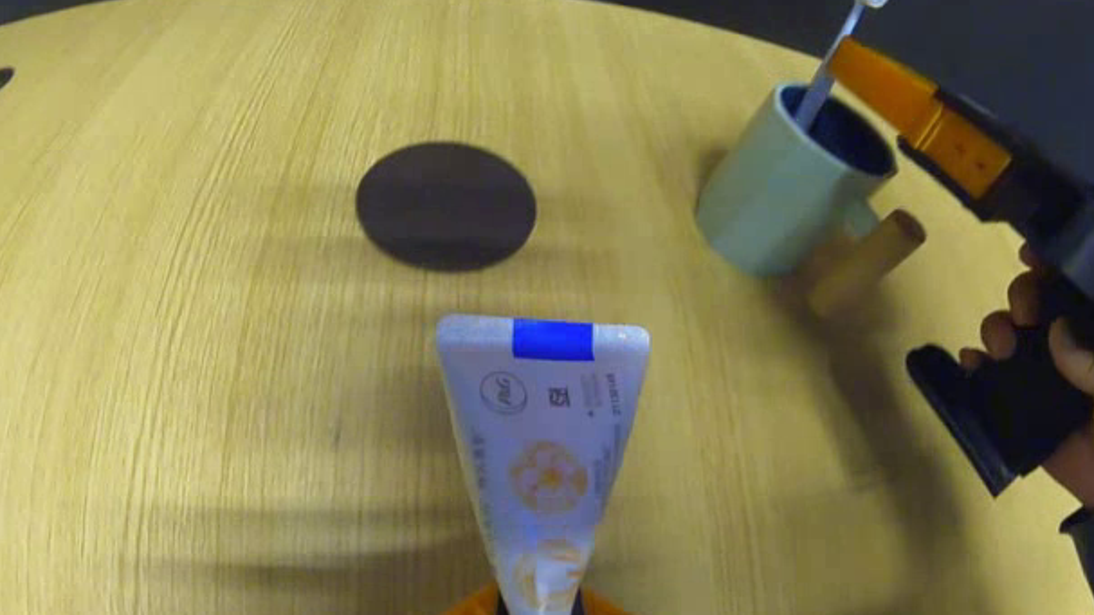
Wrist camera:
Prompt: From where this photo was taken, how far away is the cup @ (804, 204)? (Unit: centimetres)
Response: Roughly 24.9 centimetres from the viewpoint.

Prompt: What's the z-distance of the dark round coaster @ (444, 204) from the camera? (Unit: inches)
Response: Around 10.7 inches.

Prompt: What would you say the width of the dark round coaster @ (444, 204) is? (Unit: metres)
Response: About 0.087 metres.

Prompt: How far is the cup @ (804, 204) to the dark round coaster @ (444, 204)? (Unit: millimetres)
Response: Best guess: 176 millimetres.

